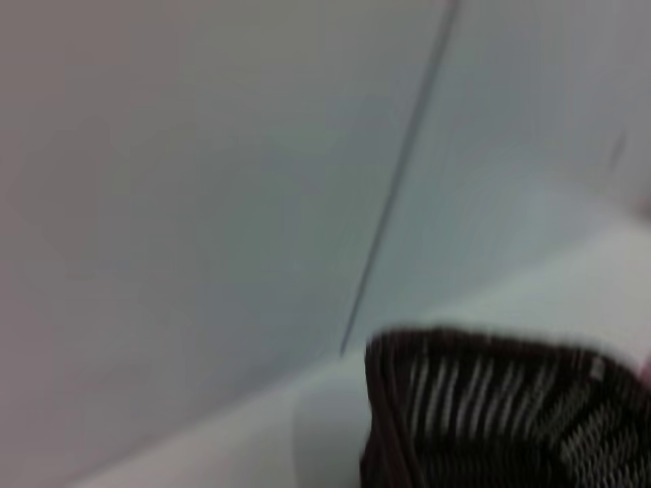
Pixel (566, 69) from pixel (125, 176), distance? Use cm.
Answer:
41.2 cm.
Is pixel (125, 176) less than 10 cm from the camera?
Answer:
No.
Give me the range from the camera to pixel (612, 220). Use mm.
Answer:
858 mm.
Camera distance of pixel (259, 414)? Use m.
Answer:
0.486 m.
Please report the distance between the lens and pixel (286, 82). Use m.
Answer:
0.339 m.
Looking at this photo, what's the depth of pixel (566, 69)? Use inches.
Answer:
21.5 in.
